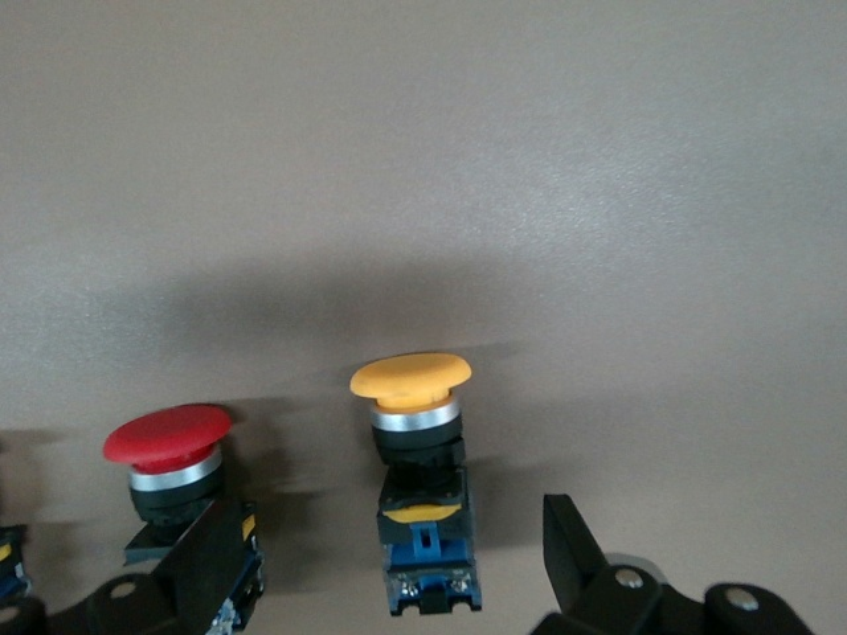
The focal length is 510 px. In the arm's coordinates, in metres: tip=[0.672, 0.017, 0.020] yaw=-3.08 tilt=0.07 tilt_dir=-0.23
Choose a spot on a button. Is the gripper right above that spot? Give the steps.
Button: at (413, 478)
Spot straight below the gripper: (392, 505)
Gap right in the picture: about 0.007 m
Gap up in the picture: about 0.009 m
Picture right, in the arm's axes = (cos(yaw), sin(yaw)) = (cos(-3.08), sin(-3.08)) = (-0.998, -0.062)
Picture up, in the arm's axes = (-sin(yaw), cos(yaw)) = (0.062, -0.998)
Move = gap right * picture right + gap up * picture up = 0.007 * (-0.998, -0.062) + 0.009 * (0.062, -0.998) = (-0.006, -0.009) m
Goal = tip + move = (0.672, 0.017) + (-0.006, -0.009) = (0.666, 0.008) m
Length of the move = sqrt((-0.006)^2 + (-0.009)^2) = 0.011 m
Lined up (within 0.02 m)? 0.011 < 0.02, so yes
